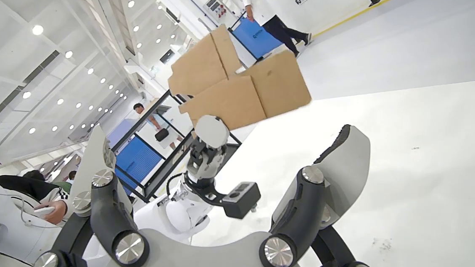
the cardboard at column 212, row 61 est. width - 72 millimetres
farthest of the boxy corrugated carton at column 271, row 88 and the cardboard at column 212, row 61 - the cardboard
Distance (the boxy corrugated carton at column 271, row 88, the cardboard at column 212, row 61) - 105 millimetres
